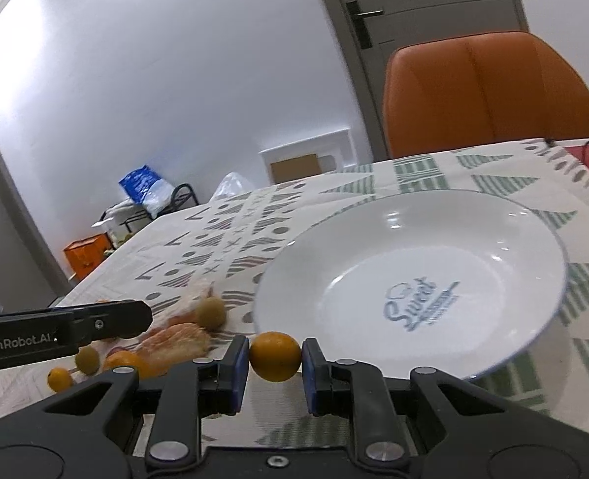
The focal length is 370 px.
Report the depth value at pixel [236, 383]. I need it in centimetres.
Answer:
9.4 cm
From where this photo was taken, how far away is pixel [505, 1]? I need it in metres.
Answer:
1.168 m
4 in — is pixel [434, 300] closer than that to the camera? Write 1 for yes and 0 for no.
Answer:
0
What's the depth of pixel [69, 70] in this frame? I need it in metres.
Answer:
1.797 m
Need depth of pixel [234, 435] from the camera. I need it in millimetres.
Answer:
190 mm
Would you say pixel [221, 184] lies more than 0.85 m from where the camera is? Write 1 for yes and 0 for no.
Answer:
1
